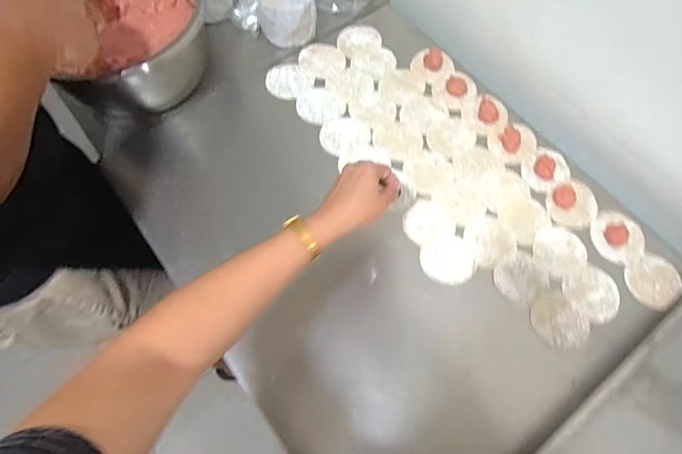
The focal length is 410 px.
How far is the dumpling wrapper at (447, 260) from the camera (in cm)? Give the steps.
Opposite edges: (419, 260), (476, 260)
True span: about 8.4 cm
Span in the image = 476 - 419 = 57 px
Depth = focal length * true span / span in the image = 410 * 8.4 / 57 = 60.4 cm
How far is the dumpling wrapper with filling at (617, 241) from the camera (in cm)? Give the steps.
Opposite edges: (590, 238), (644, 238)
True span: about 8.2 cm
Span in the image = 644 - 590 = 54 px
Depth = focal length * true span / span in the image = 410 * 8.2 / 54 = 62.3 cm
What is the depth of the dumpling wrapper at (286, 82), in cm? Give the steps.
Opposite edges: (264, 83), (313, 83)
True span: about 8.5 cm
Span in the image = 313 - 264 = 49 px
Depth = focal length * true span / span in the image = 410 * 8.5 / 49 = 71.1 cm
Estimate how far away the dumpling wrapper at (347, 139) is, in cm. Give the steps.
Opposite edges: (318, 136), (370, 136)
True span: about 8.8 cm
Span in the image = 370 - 318 = 52 px
Depth = focal length * true span / span in the image = 410 * 8.8 / 52 = 69.4 cm
